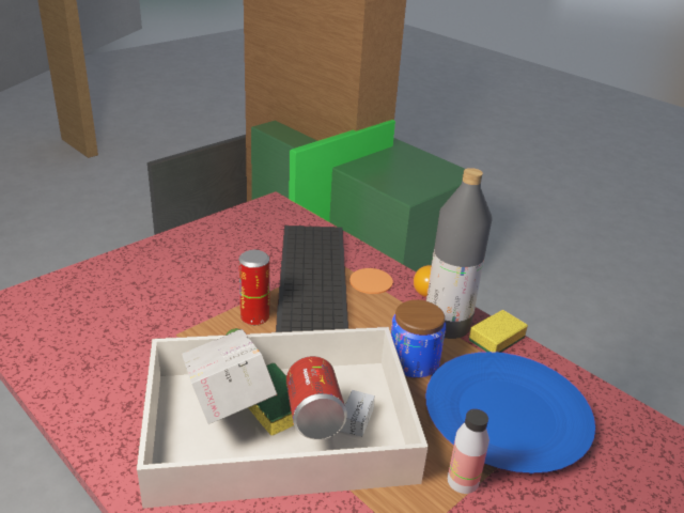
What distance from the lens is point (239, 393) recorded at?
94.7 centimetres

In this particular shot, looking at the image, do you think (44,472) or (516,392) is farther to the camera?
(44,472)

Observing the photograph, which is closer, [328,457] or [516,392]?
[328,457]

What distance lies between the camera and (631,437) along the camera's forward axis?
1079 mm

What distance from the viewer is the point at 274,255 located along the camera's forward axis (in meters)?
1.46

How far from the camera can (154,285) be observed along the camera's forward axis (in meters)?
1.35

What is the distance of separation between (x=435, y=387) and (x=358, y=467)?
0.24m

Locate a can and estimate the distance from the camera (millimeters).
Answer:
(315,398), 933 millimeters

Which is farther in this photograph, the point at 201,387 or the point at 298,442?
the point at 298,442

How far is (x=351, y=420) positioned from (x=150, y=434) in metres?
0.29

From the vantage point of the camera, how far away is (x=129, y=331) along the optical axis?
122.6 centimetres

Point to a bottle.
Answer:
(469, 452)

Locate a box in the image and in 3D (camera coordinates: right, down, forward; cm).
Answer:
(358, 413), at (2.5, 23.5, 104.3)

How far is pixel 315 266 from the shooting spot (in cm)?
140.3

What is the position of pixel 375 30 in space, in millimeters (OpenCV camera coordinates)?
(113, -758, 2334)

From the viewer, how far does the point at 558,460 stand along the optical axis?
1.01 m

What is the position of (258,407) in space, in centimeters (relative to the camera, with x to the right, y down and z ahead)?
(-12.6, 22.7, 104.4)

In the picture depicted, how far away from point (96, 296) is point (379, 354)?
0.55 metres

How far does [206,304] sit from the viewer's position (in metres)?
1.31

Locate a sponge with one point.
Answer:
(498, 332)

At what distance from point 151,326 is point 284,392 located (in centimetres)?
32.1
